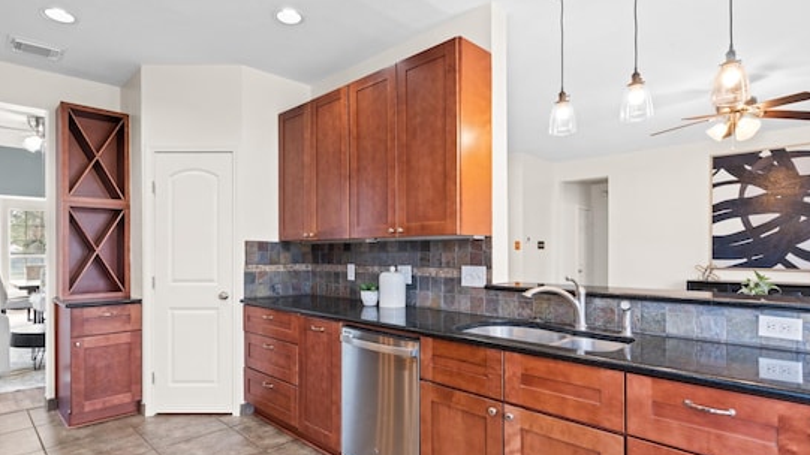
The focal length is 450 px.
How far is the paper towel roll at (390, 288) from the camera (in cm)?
303.5
